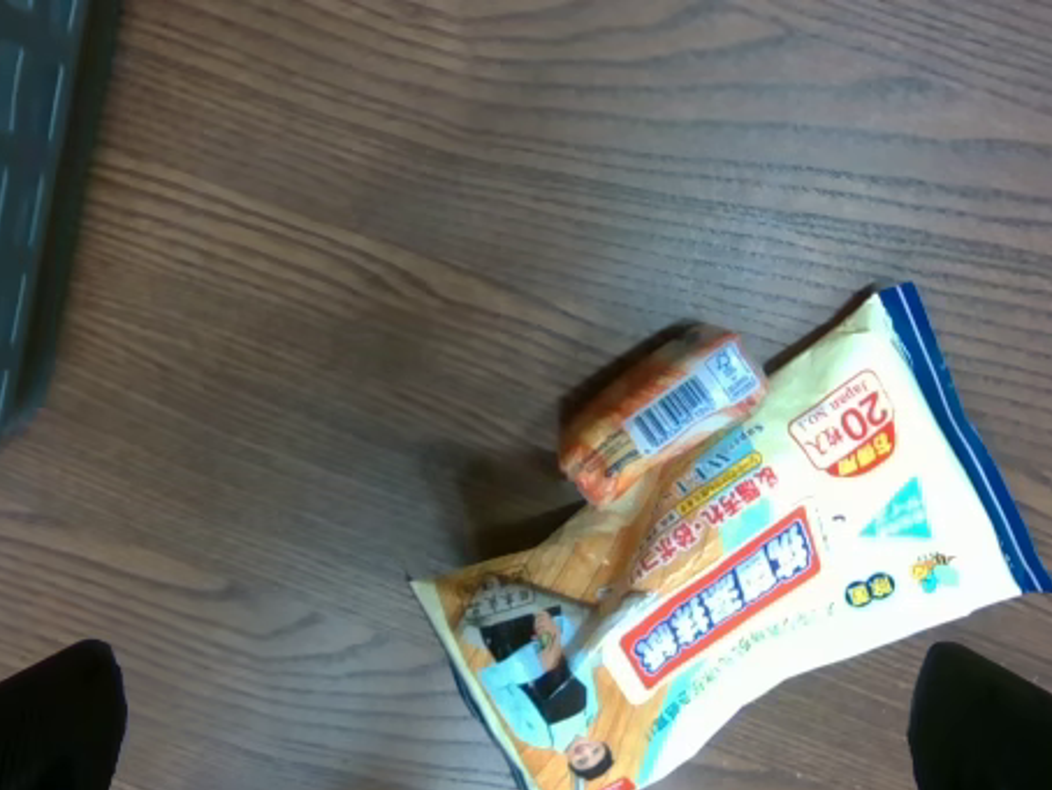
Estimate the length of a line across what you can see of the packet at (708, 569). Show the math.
Physical size ≈ 21.9 cm
Edge pixels: (462, 693), (976, 436)
Size in the image = √((976 - 462)² + (693 - 436)²) = 575 px
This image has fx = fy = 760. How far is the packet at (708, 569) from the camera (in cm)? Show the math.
Distance from the camera = focal length × physical size / size in the image = 760 × 21.9 / 575 = 28.9 cm
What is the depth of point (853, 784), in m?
0.332
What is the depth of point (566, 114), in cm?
28.7
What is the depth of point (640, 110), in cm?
28.5
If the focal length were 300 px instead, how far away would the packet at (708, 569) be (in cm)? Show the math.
Distance from the camera = focal length × physical size / size in the image = 300 × 21.9 / 575 = 11.4 cm
